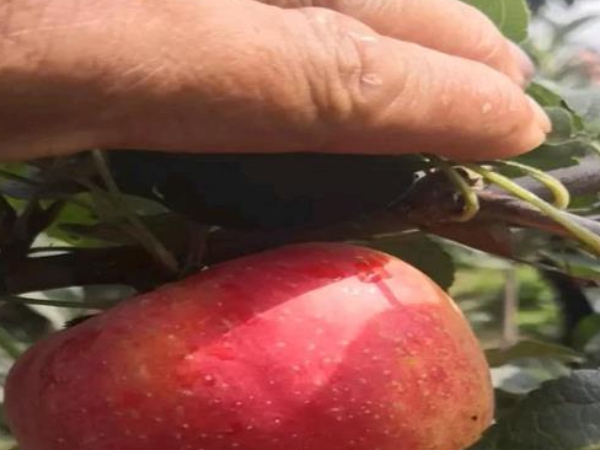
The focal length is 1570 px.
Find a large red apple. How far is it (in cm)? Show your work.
Location: (256, 395)
Endpoints: (16, 432), (485, 362)
Span in the image = sqrt((485 - 16)**2 + (432 - 362)**2) = 474 px
Real span ~ 8.5 cm
Depth = focal length * real span / span in the image = 1570 * 8.5 / 474 = 28.2 cm
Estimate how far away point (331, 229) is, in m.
0.306
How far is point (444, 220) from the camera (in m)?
0.297
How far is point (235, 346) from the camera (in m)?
0.278
